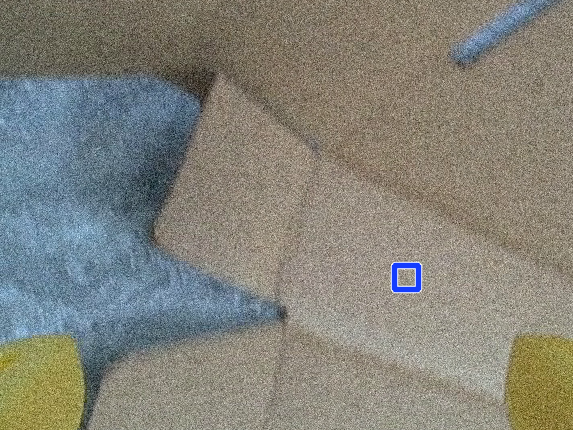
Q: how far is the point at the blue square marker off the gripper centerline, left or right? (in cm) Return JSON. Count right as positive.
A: {"right_cm": 3.7}
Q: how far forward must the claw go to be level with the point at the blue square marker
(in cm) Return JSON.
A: {"result_cm": 9.5}
